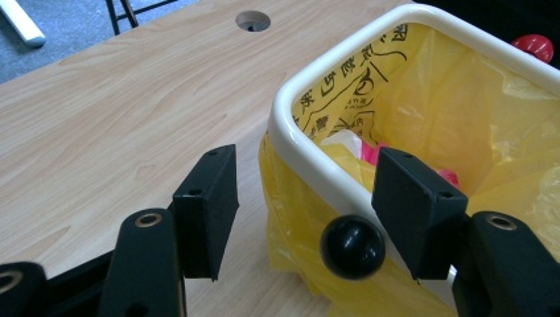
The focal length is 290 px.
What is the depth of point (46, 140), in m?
0.279
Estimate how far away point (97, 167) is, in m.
0.269
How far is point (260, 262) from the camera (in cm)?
24.0
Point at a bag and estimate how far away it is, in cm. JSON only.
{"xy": [462, 119], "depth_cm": 21.5}
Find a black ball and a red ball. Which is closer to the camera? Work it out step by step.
Black ball: pixel (353, 246), depth: about 9.0 cm
Red ball: pixel (535, 45), depth: about 18.4 cm
Compare the depths: 9.0 < 18.4
Closer to the camera: black ball
